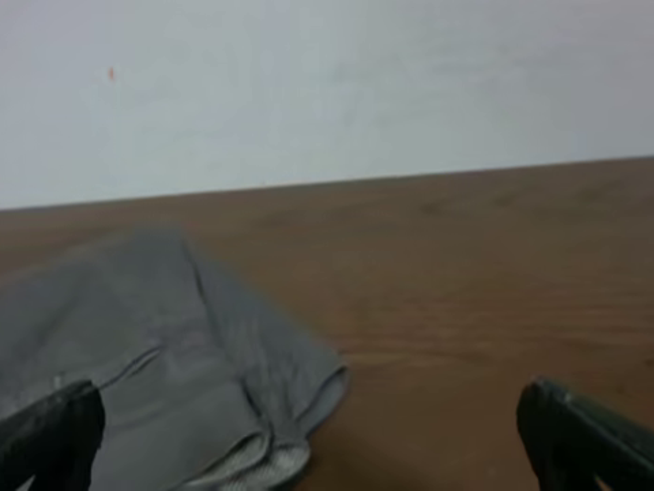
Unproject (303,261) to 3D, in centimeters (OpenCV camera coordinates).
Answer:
(-2.4, 1.6, 44.7)

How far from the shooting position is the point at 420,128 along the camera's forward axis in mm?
603

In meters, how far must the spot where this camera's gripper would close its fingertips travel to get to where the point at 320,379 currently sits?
0.19

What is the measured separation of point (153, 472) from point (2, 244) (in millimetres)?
449

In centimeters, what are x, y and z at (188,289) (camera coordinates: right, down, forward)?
(-9.7, 3.1, 30.8)

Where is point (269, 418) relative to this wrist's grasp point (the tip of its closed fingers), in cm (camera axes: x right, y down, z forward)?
(-2.6, 5.6, 13.3)

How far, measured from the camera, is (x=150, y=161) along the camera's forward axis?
595 millimetres

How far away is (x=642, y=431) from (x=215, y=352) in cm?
22.9

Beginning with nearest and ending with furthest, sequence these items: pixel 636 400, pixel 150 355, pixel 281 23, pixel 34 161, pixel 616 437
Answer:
pixel 616 437 → pixel 150 355 → pixel 636 400 → pixel 281 23 → pixel 34 161

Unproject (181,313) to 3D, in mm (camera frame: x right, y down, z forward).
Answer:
(-96, 45, 291)

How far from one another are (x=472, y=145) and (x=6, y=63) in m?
0.61

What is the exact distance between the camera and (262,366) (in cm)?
26.6

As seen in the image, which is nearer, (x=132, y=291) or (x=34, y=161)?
(x=132, y=291)

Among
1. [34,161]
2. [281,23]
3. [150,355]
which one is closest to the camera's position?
[150,355]

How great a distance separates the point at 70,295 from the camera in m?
0.30

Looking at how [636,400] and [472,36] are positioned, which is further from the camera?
[472,36]

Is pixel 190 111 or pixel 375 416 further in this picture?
pixel 190 111

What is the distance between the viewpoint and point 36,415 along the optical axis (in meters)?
0.07

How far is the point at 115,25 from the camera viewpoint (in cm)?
51.3

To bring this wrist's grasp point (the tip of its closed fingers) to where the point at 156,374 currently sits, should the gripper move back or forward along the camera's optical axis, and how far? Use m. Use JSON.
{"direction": "forward", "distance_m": 0.152}

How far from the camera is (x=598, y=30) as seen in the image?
0.56 meters

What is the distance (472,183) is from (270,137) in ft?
0.90

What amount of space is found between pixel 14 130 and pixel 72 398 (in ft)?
2.05

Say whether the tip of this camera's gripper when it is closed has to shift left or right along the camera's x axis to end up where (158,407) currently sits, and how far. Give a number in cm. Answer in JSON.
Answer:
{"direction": "left", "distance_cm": 8.2}

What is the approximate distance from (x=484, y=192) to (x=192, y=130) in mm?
386

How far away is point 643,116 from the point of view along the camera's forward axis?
0.62 meters

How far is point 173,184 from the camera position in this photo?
2.011 ft
